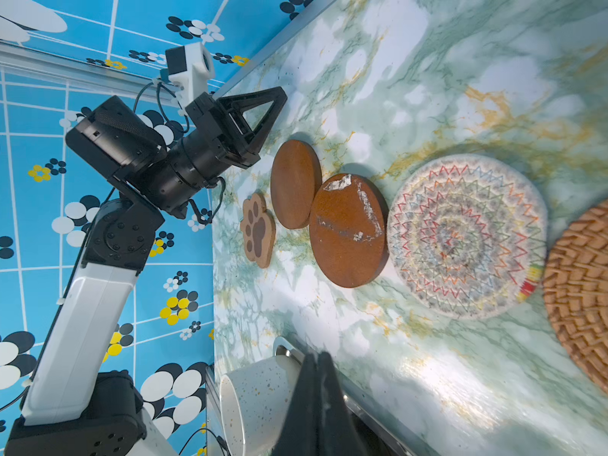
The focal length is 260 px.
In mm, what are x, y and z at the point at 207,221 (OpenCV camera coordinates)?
(-277, -19, 753)

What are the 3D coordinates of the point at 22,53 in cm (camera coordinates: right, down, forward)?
(-52.9, -30.8, 49.6)

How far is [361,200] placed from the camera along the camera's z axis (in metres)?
0.234

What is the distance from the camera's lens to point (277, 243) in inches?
15.46

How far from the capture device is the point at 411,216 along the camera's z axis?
0.198 metres

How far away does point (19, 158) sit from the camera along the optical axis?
1.740 feet

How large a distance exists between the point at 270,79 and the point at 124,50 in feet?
1.076

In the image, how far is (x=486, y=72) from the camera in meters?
0.157

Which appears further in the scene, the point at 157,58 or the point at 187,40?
the point at 157,58

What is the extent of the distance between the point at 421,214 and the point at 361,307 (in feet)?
0.370

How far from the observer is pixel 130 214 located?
0.963 feet

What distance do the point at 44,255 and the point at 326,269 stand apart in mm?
648

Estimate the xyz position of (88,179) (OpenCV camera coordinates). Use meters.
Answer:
(-0.487, -0.105, 0.594)

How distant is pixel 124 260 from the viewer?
0.997 feet

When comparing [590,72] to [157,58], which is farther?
[157,58]

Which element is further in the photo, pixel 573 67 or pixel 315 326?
pixel 315 326

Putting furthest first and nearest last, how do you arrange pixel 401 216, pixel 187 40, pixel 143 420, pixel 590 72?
pixel 187 40
pixel 143 420
pixel 401 216
pixel 590 72

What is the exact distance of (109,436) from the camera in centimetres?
33.4

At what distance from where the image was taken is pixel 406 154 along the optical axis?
20.6cm

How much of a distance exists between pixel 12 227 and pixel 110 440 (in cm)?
47.3

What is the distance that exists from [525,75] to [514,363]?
16.4cm

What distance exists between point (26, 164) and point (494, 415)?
81.7 cm

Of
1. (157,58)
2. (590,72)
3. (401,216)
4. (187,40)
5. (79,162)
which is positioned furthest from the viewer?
(79,162)
